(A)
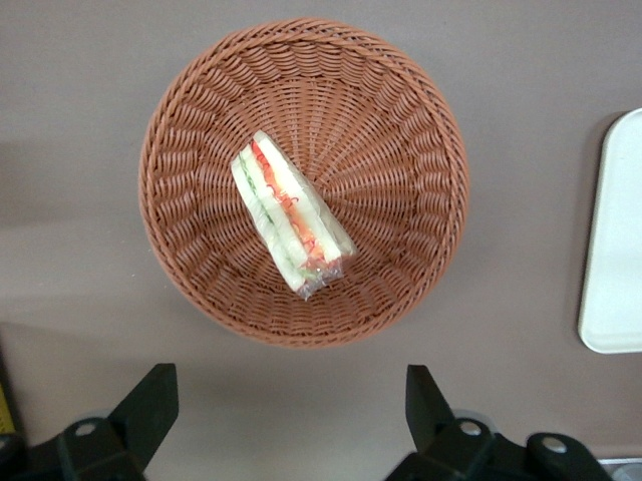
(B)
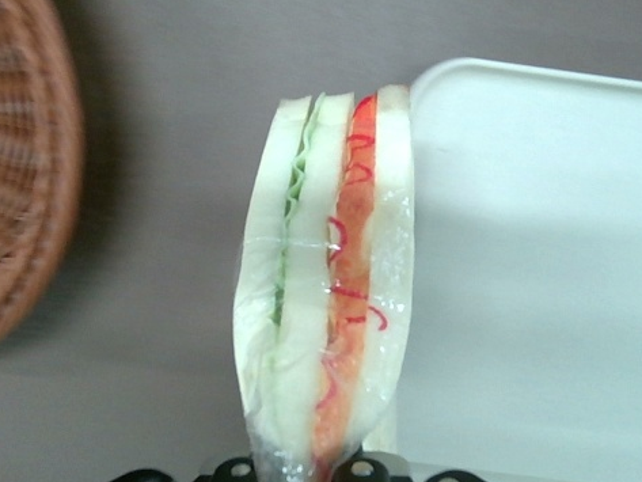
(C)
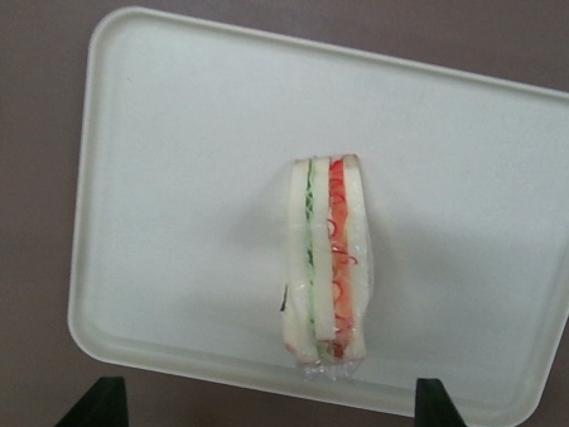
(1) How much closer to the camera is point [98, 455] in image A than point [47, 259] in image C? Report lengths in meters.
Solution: 0.297 m
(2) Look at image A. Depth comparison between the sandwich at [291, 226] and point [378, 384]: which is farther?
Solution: point [378, 384]
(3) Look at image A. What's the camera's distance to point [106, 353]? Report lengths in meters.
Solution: 0.451 m
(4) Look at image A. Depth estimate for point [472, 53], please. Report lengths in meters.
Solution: 0.360 m
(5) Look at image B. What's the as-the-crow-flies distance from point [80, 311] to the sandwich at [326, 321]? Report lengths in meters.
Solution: 0.250 m
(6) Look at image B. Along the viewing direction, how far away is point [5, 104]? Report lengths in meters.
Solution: 0.293 m
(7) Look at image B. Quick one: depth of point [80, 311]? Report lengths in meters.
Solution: 0.334 m
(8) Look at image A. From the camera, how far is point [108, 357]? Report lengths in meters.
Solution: 0.452 m
